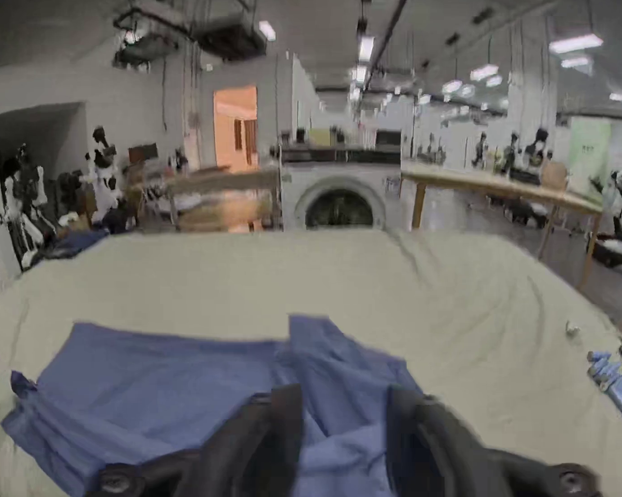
**Question:** Judge whether the spot at pixel (438,214) lies more than 22 ft away from the camera.
**Answer:** Nope.

**Question:** Judge whether the spot at pixel (502,348) lies more than 2 ft away from the camera.
**Answer:** Nope.

**Question:** Judge whether the spot at pixel (182,299) lies more than 2 ft away from the camera.
**Answer:** Nope.

**Question:** Judge whether the spot at pixel (480,112) lies more than 50 ft away from the camera.
**Answer:** Nope.

**Question:** Judge whether the spot at pixel (376,96) lies more than 30 ft away from the camera.
**Answer:** Nope.

